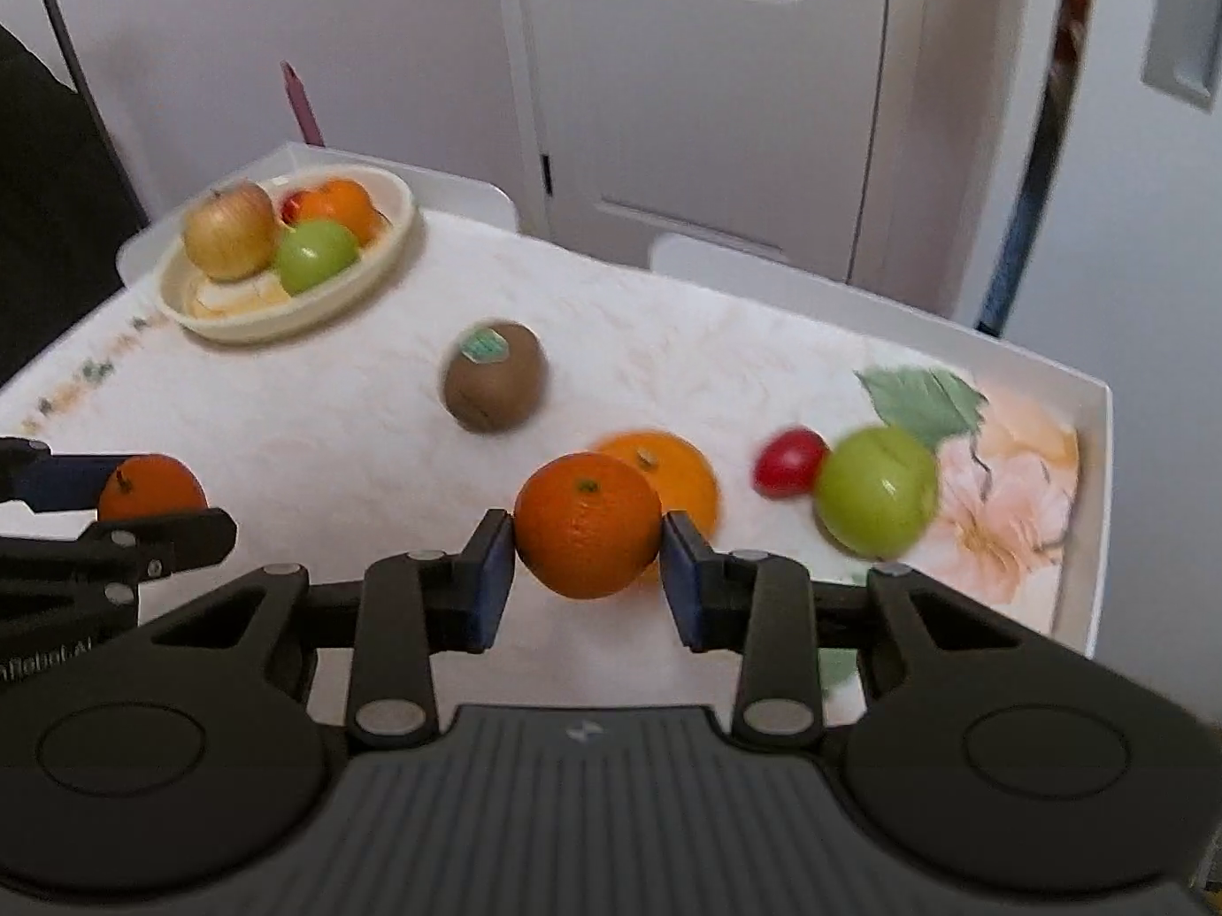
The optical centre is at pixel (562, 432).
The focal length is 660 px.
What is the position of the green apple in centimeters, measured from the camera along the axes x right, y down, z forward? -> (11.3, 4.7, 23.2)
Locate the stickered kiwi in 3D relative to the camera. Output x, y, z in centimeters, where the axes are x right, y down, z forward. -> (-4.0, 0.3, 30.5)
